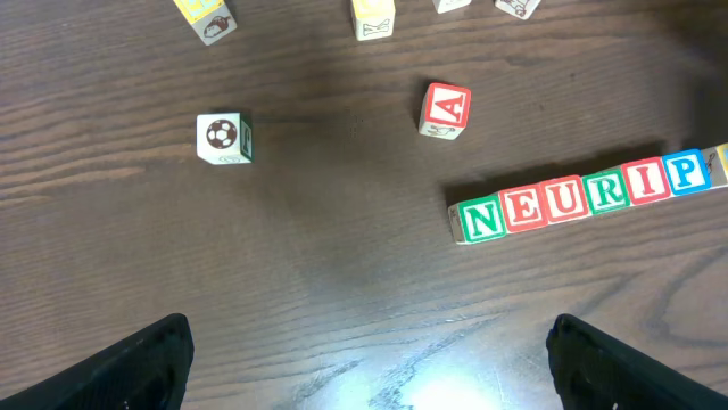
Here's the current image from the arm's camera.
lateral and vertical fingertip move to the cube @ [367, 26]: 0.0 inches right, 2.8 inches up
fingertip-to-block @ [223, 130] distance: 8.1 inches
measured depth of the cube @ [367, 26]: 10.9 inches
